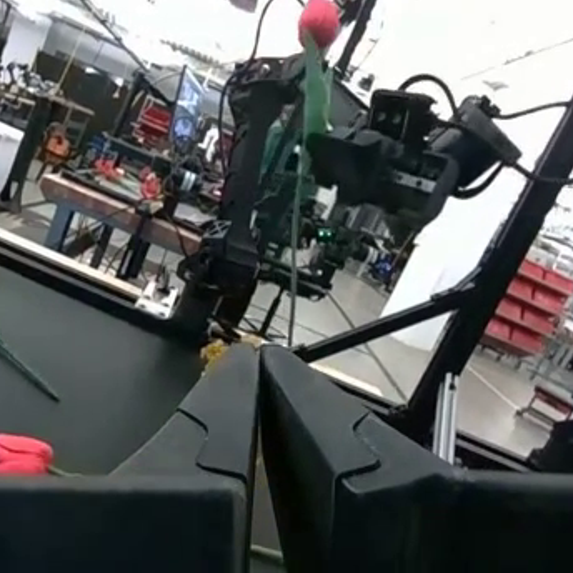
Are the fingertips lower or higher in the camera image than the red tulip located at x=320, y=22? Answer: lower
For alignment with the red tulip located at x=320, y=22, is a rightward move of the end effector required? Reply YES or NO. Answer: YES
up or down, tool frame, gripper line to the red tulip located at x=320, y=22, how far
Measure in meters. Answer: 0.100 up
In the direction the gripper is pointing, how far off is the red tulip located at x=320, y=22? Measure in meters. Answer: 0.369
